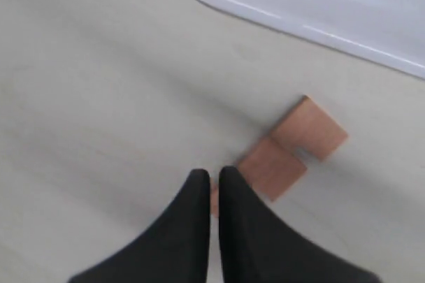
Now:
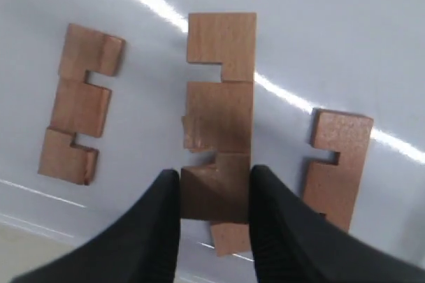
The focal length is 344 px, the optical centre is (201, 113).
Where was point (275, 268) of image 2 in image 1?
on the gripper
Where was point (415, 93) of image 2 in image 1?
out of view
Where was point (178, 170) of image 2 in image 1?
on the gripper
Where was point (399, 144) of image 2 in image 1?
out of view
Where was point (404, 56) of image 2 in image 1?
out of view
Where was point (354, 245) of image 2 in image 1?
on the gripper
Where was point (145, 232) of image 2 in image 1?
on the gripper
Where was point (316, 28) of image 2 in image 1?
out of view
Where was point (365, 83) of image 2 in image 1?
out of view
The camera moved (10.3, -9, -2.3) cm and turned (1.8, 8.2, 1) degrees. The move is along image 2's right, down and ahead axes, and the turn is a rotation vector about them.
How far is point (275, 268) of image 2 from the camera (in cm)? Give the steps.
Same point in image 1: it moves with the camera, so can't triangulate
Estimated depth: about 8.3 cm
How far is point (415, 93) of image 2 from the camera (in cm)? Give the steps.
Same point in image 1: out of view, so can't triangulate
Estimated depth: about 16.7 cm
